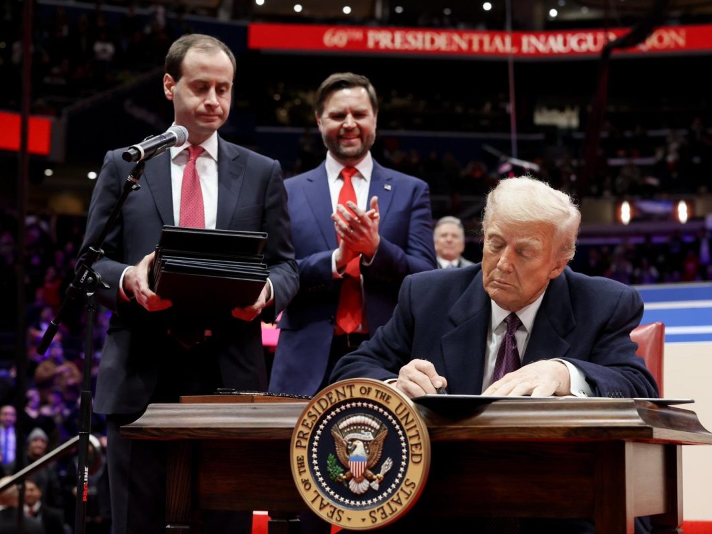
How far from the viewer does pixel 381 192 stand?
124 inches

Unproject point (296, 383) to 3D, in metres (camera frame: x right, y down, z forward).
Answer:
(-0.18, 0.35, 2.88)

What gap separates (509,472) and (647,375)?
2.01 ft

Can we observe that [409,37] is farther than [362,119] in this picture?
Yes

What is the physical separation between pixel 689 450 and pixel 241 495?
2176 millimetres

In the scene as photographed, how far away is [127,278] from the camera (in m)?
2.35

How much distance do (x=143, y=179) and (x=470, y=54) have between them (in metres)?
17.0

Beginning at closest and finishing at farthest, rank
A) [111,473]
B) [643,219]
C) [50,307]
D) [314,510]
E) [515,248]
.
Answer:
[314,510] < [515,248] < [111,473] < [50,307] < [643,219]

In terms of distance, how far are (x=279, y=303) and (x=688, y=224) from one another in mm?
15511

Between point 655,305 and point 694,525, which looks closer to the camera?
point 694,525

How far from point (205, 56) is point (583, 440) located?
1688mm

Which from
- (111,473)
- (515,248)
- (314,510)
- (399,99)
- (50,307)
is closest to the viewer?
(314,510)

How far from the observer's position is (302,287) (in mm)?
2937

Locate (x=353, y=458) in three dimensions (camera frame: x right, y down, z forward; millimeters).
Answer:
(-4, 277, 1394)

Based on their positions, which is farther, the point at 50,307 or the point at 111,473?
the point at 50,307

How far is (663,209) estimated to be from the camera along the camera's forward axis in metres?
16.6

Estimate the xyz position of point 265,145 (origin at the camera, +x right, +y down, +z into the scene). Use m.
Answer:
(-1.74, -2.35, 18.48)

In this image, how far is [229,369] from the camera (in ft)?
8.00

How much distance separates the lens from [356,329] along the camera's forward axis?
9.70ft

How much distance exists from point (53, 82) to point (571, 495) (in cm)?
1549

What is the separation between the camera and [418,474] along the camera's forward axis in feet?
4.45

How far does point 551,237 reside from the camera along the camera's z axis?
1.95 metres

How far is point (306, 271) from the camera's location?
290 cm
